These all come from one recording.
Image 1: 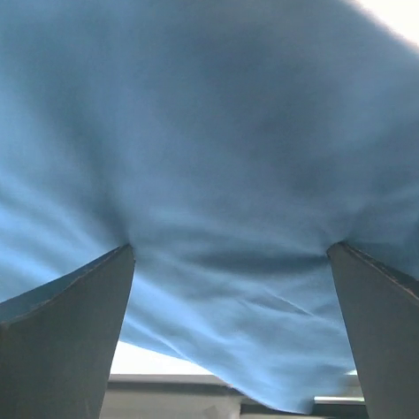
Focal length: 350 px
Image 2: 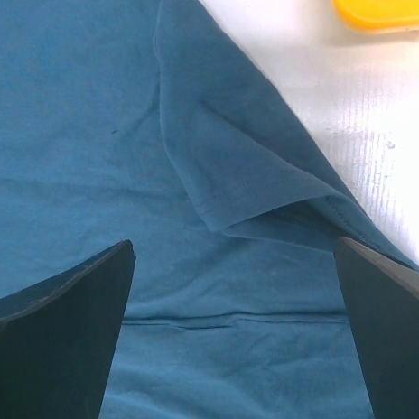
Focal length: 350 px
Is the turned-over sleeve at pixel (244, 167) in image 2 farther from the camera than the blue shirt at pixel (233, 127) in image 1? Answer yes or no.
Yes.
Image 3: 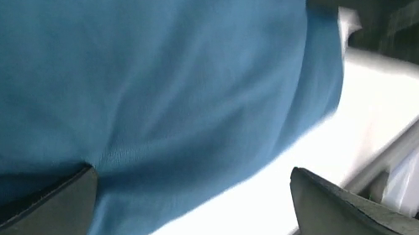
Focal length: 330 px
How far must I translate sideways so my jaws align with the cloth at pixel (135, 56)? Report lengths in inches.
1 left
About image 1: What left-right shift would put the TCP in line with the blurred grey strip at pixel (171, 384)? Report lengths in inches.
2 left
